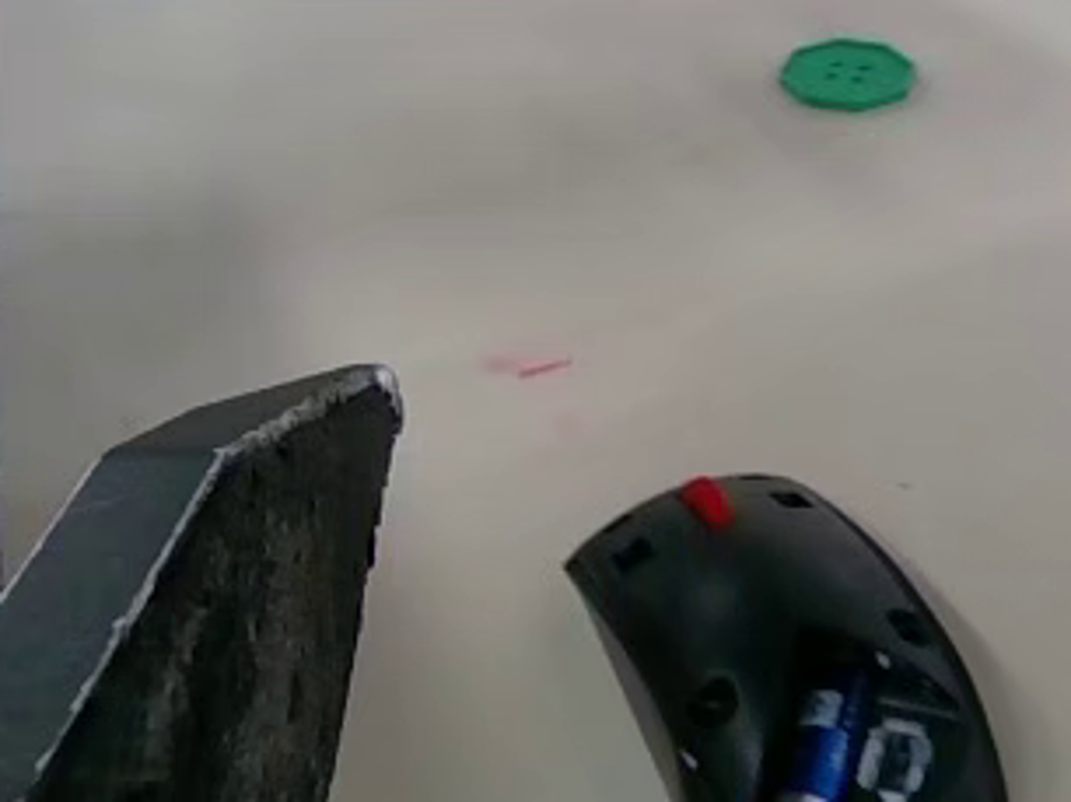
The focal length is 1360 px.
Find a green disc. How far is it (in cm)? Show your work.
Pixel: (831, 71)
Edges: (782, 75), (911, 75)
Apparent size = 911 − 782 = 129 px
Real size ≈ 4.4 cm
Distance = focal length × real size ÷ apparent size = 1360 × 4.4 ÷ 129 = 46.4 cm
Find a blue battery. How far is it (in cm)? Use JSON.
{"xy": [824, 751], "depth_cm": 23.1}
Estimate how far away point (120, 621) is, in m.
0.06
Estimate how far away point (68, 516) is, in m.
0.07
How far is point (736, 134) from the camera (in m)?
0.44
